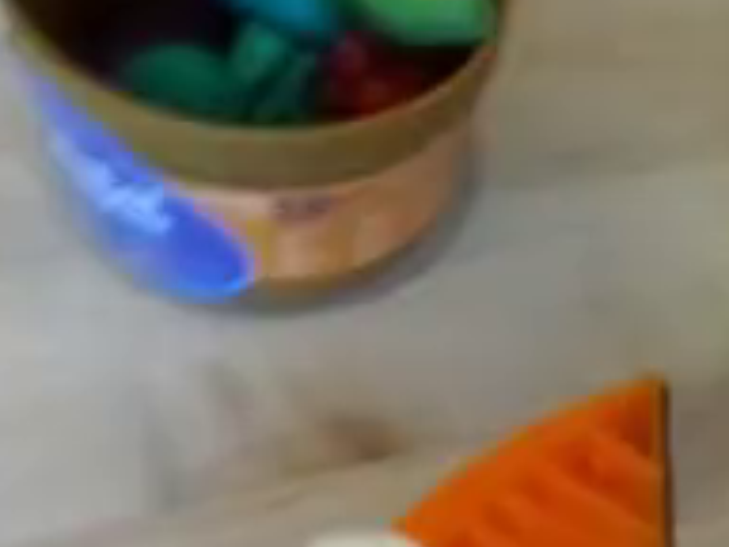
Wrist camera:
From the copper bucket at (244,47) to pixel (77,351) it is 4 inches.
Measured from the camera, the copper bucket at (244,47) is 16 inches away.
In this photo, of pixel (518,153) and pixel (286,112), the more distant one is pixel (518,153).
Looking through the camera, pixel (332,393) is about 17 inches away.
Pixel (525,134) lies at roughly 20 inches from the camera.
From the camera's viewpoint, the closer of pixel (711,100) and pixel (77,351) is pixel (77,351).
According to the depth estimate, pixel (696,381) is 18 inches from the camera.
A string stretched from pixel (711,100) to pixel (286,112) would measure 7 inches.
